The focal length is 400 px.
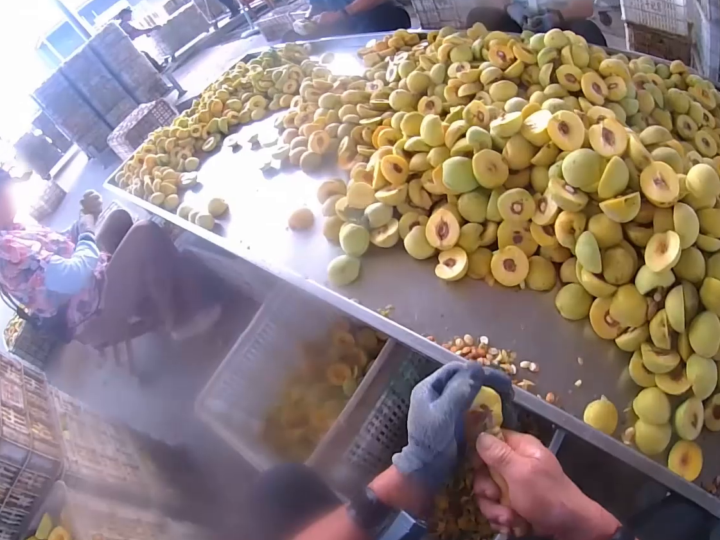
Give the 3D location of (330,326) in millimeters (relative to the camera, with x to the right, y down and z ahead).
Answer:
(-73, 142, 983)

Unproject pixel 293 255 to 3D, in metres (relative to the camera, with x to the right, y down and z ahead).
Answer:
(-0.140, -0.031, 0.829)

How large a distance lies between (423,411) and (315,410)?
60.7 centimetres

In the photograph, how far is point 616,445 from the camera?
375 millimetres

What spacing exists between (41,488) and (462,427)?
0.805m

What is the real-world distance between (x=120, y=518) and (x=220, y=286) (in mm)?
953

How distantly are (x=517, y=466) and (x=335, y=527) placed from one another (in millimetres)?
188

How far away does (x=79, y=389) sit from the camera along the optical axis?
1.727m

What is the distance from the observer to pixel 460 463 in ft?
1.175

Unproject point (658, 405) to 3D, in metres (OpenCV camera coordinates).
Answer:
(0.415, 0.163, 0.401)

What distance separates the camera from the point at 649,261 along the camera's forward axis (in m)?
0.426

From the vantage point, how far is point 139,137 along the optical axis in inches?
78.84

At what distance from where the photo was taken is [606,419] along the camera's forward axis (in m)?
0.417

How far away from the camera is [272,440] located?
95.5 centimetres

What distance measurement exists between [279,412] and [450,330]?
1.904 feet

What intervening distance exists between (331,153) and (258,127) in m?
0.491

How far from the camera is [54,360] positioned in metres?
1.751

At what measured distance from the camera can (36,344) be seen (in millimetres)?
1880
